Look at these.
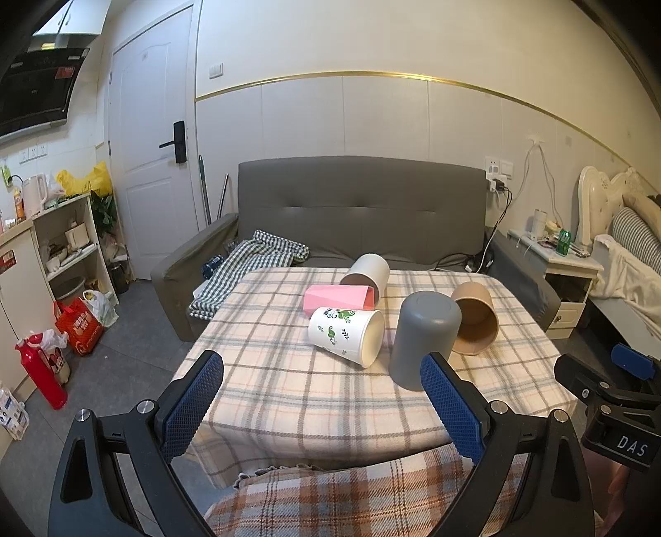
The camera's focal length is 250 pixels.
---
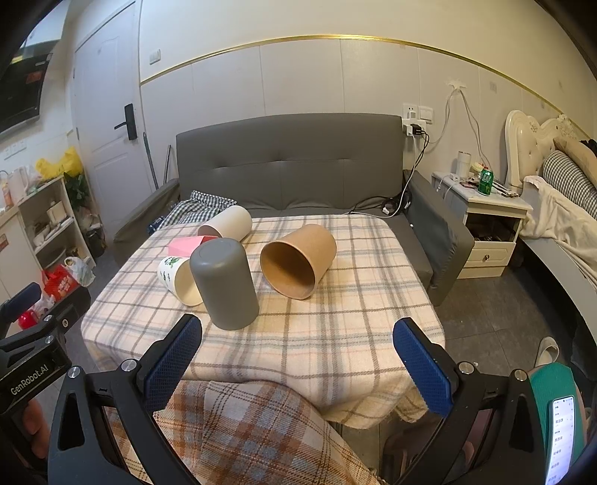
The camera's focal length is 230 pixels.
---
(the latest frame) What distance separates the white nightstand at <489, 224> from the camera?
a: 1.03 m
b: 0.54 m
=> a
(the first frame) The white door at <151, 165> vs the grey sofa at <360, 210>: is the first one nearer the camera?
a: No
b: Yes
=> a
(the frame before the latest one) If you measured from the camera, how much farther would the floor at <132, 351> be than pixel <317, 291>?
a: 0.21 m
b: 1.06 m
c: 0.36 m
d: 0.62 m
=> d
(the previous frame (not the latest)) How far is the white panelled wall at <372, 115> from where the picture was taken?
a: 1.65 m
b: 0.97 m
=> b
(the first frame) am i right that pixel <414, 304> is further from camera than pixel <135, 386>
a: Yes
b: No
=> b
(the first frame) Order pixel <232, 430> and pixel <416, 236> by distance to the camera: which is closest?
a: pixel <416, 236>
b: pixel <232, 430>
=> b
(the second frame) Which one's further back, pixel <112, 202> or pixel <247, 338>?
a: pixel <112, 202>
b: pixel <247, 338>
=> a
